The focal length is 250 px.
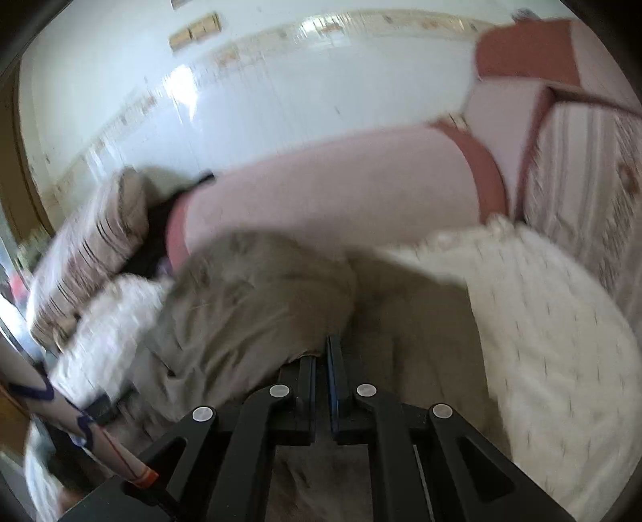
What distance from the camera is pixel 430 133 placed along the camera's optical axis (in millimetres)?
464

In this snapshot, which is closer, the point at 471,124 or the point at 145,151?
the point at 471,124

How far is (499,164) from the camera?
1.360 ft

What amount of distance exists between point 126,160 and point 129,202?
0.321 m

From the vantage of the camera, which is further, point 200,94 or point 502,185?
point 200,94

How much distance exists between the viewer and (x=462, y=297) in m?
0.251

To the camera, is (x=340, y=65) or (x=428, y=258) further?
(x=340, y=65)

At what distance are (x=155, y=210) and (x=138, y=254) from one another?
0.471 ft

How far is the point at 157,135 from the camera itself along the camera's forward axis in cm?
58.5

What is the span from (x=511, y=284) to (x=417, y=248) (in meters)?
0.193

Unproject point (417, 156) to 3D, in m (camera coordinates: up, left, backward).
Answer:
(0.242, -0.201, -0.425)

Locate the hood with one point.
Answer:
[257, 305]

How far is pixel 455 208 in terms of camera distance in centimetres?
42.4

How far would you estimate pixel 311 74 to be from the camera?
20.11 inches

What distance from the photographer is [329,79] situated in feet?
1.701

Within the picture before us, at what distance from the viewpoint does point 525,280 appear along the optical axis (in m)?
0.299

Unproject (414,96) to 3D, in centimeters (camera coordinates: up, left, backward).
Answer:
(52.0, -28.2, -53.0)

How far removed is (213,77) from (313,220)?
562 millimetres
